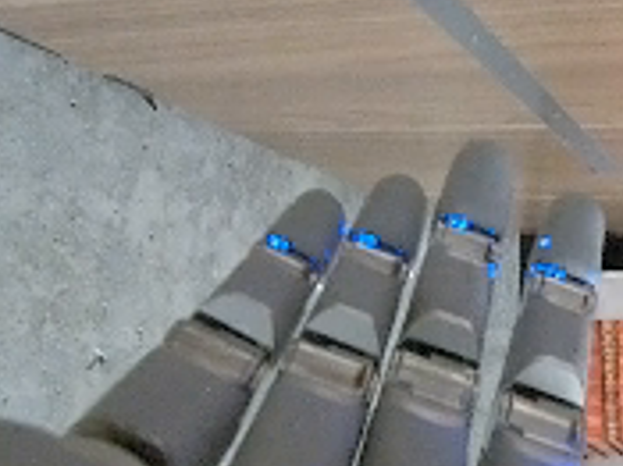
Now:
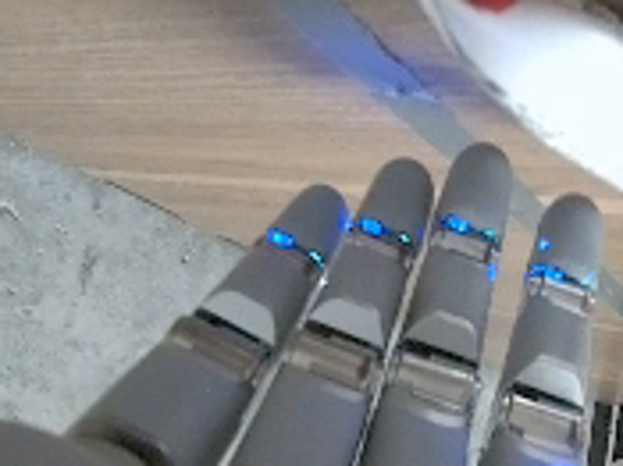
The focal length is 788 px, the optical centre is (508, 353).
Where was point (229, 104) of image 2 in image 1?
out of view
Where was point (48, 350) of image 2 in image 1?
out of view
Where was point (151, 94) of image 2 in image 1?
out of view
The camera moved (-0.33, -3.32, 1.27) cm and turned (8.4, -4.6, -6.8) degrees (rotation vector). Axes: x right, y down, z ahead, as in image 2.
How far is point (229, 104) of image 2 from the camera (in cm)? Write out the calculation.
Match in image 1: out of view, so can't triangulate
Estimated depth: about 23.8 cm
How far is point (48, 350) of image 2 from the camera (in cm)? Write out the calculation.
Match in image 1: out of view, so can't triangulate
Estimated depth: about 36.2 cm
